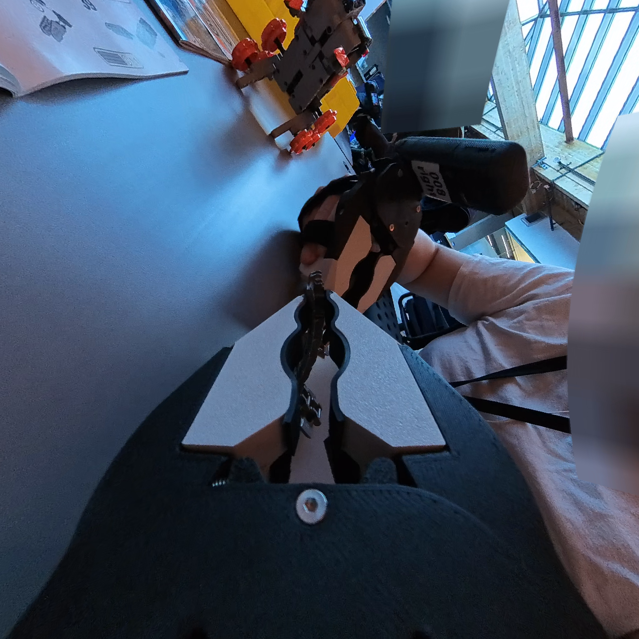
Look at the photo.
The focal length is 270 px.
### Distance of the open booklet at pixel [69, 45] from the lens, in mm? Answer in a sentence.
Judging by eye, the open booklet at pixel [69, 45] is 141 mm from the camera.

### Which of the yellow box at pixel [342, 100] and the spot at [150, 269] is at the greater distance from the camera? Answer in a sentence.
As for the yellow box at pixel [342, 100] and the spot at [150, 269], the farther away is the yellow box at pixel [342, 100].

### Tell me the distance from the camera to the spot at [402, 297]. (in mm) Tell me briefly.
The camera depth at the spot at [402, 297] is 2178 mm.

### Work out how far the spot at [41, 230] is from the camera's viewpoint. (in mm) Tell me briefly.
The camera depth at the spot at [41, 230] is 103 mm.

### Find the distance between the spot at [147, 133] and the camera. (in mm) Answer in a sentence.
Seen from the camera, the spot at [147, 133] lies at a depth of 171 mm.

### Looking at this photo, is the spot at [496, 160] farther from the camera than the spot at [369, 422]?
Yes

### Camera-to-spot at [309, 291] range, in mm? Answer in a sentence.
The estimated depth of the spot at [309, 291] from the camera is 131 mm.

